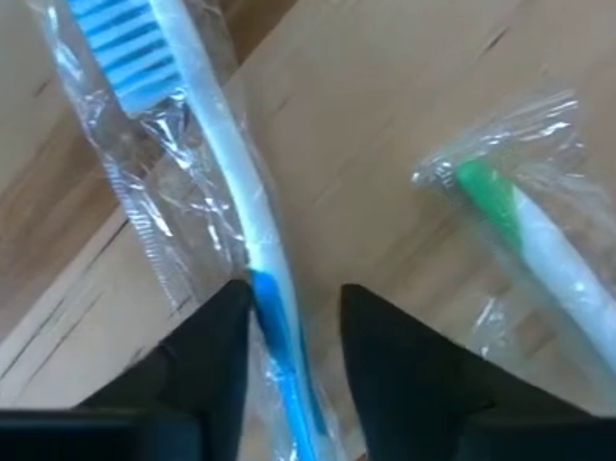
Question: In the image seen by the wrist camera, must the arm shift upward or downward to aim at the blue-bristled toothbrush at (x=239, y=177)?
Answer: For the fingers to point right at the blue-bristled toothbrush at (x=239, y=177), the wrist-cam view says move up.

Question: pointing at the green-accented brush at (x=554, y=274): required horizontal and vertical move
Answer: Relative to where the gripper currently aims, the green-accented brush at (x=554, y=274) lies 0.056 m to the right and 0.008 m up.

Question: What is the distance between the camera and the blue-bristled toothbrush at (x=239, y=177)?
Answer: The range from the camera to the blue-bristled toothbrush at (x=239, y=177) is 0.088 m.

Question: left shift needed to align gripper with the blue-bristled toothbrush at (x=239, y=177)?
Answer: yes

Question: If I'm looking through this camera, how far away is the green-accented brush at (x=554, y=274)?
Answer: The green-accented brush at (x=554, y=274) is at a depth of 0.108 m.

